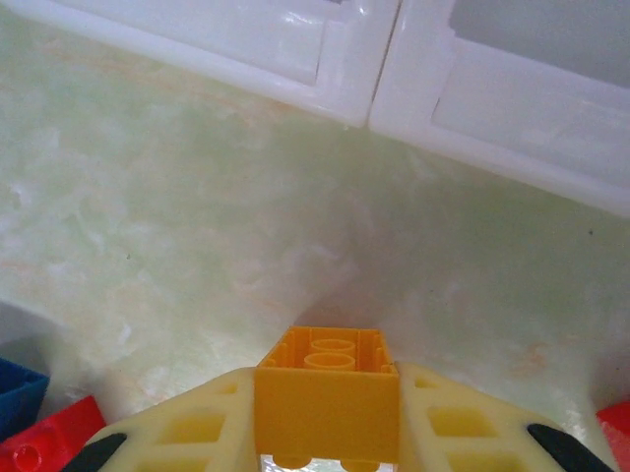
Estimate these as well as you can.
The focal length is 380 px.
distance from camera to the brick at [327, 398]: 7.5 cm
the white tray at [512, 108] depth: 9.0 cm
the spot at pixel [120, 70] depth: 14.4 cm
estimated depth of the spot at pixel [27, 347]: 14.3 cm
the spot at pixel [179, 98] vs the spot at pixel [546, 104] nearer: the spot at pixel [546, 104]
